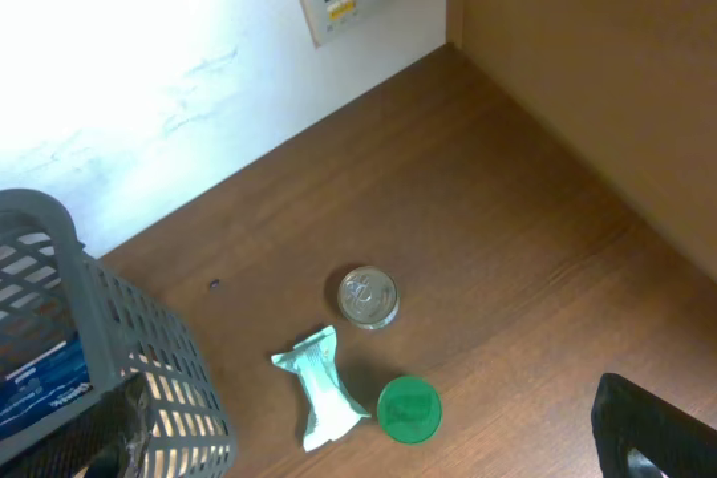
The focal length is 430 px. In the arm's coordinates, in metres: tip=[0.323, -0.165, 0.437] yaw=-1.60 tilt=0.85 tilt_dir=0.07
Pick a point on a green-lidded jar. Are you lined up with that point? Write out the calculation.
Green-lidded jar: at (410, 402)
Spot straight below the gripper: (417, 419)
Gap right in the image: about -0.006 m
Gap up in the image: about 0.016 m
Image right, in the arm's axes = (cos(yaw), sin(yaw)) = (cos(-1.60), sin(-1.60)) = (-0.029, -1.000)
Image up, in the arm's axes = (-sin(yaw), cos(yaw)) = (1.000, -0.029)
Move = gap right * image right + gap up * image up = -0.006 * (-0.029, -1.000) + 0.016 * (1.000, -0.029) = (0.016, 0.006) m
Target = tip + move = (0.323, -0.165) + (0.016, 0.006) = (0.339, -0.159) m
Distance to move = sqrt(0.016^2 + 0.006^2) = 0.017 m
Lined up (within 0.02 m)? 0.017 < 0.02, so yes
